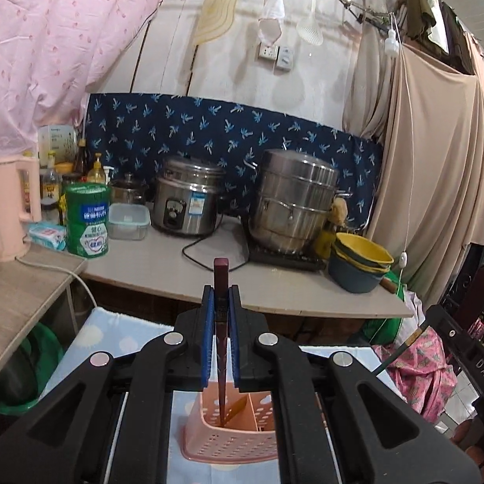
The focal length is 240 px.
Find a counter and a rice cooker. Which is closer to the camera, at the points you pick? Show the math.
Counter: at (279, 284), depth ≈ 67.6 cm
Rice cooker: at (187, 202), depth ≈ 77.6 cm
Comparison: 67.6 < 77.6
Closer: counter
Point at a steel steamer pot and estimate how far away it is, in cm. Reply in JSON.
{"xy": [295, 206], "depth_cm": 69.8}
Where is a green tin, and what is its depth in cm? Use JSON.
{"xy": [88, 220], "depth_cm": 53.7}
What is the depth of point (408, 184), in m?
0.86
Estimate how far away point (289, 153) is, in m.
0.69
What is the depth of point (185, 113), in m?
0.94
